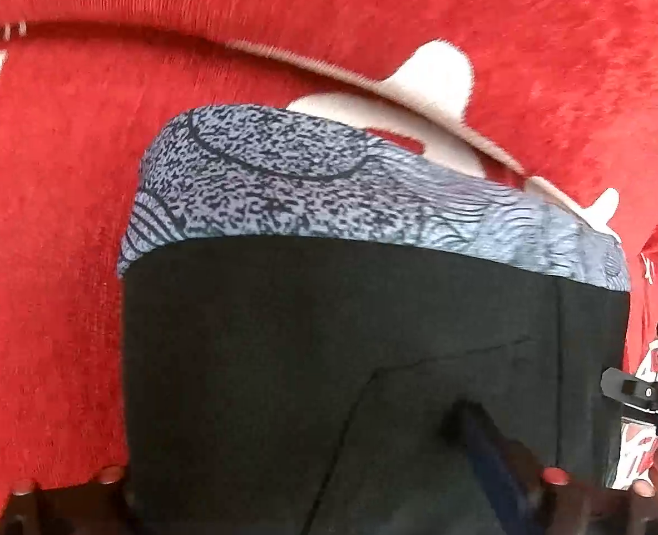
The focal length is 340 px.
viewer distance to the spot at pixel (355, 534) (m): 0.083
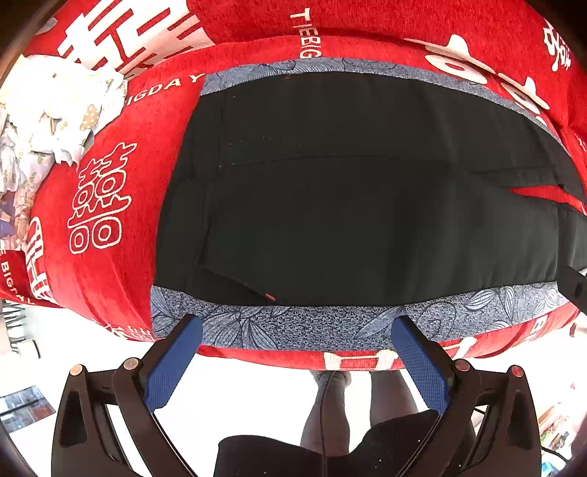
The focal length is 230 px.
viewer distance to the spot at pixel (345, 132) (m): 0.180
